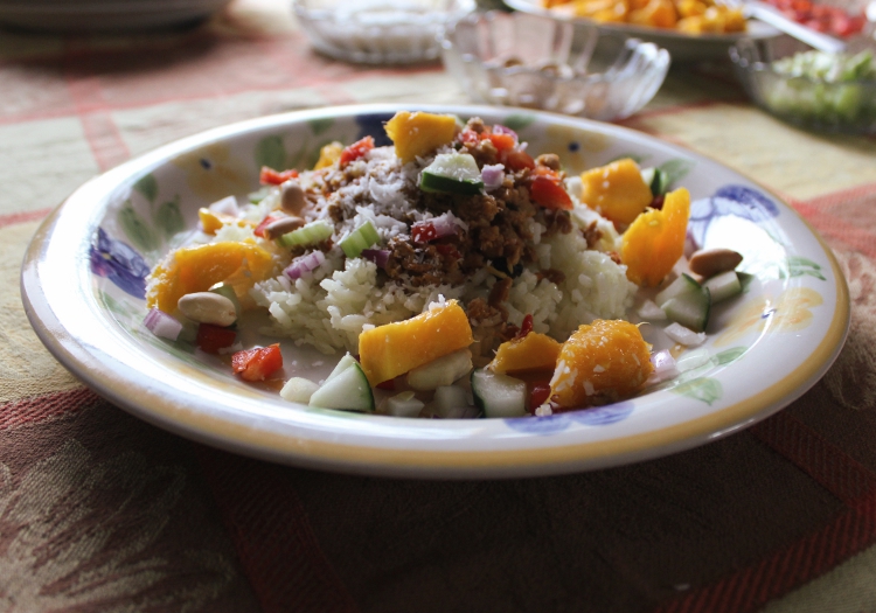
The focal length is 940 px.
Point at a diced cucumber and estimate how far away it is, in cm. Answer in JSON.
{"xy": [345, 389], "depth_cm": 24.8}
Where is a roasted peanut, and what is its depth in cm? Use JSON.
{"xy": [208, 308], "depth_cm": 27.5}
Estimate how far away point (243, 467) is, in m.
0.24
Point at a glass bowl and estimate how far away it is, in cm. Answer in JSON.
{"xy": [553, 65], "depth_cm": 47.5}
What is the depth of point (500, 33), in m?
0.53
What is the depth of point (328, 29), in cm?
58.0
